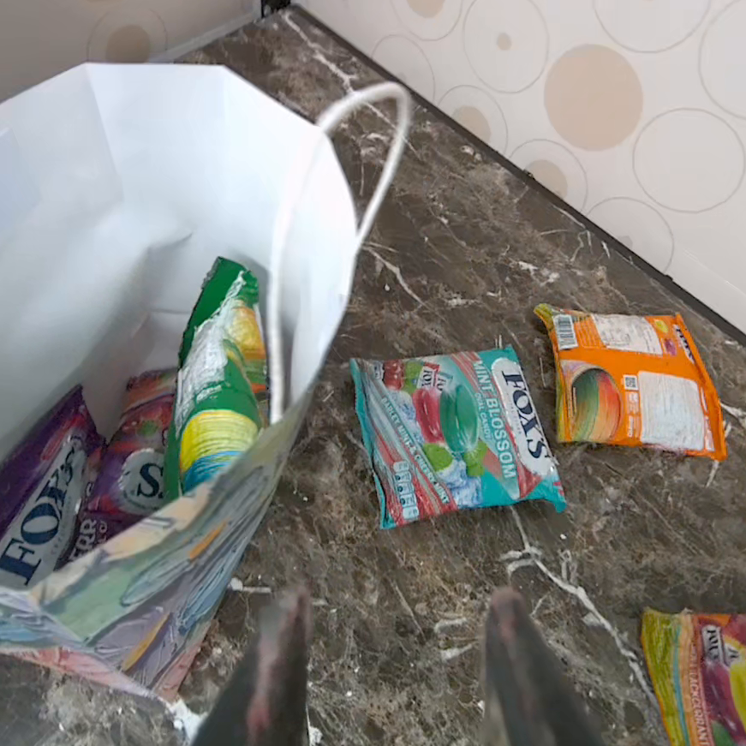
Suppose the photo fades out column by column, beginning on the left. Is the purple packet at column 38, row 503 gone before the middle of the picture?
Yes
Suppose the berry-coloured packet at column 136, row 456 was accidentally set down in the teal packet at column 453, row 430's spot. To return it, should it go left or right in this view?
Left
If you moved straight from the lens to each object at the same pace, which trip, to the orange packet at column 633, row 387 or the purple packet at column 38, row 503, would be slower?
The orange packet
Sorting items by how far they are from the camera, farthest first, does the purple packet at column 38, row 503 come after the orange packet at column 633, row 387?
Yes
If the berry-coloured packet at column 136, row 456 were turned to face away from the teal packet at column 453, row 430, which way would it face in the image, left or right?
Left
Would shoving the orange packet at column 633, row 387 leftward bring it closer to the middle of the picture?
Yes
